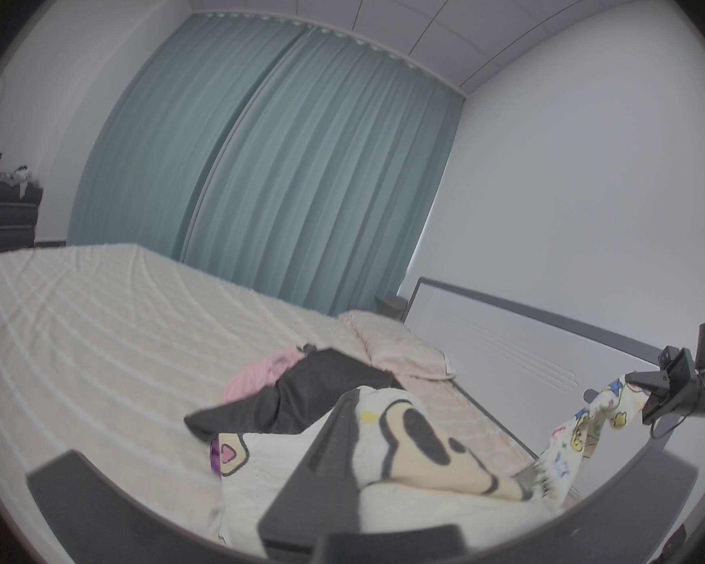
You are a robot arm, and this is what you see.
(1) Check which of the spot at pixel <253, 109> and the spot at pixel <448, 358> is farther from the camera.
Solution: the spot at pixel <253, 109>
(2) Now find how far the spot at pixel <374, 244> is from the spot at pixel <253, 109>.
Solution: ~4.8 ft
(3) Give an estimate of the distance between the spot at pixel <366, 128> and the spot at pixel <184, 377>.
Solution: ~6.2 ft
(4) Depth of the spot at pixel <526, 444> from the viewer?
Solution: ~1.4 ft
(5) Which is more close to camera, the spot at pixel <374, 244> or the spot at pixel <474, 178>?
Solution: the spot at pixel <474, 178>
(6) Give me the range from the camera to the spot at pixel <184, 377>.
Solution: ~1.2 ft
